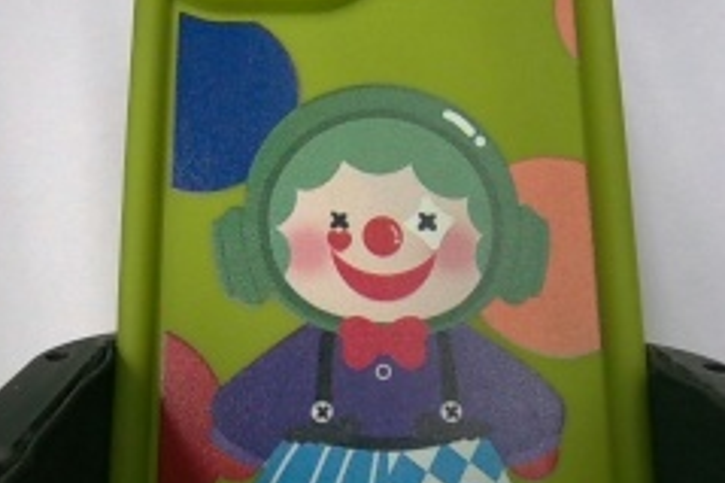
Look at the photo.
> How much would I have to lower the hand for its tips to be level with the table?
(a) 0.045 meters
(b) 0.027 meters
(a)
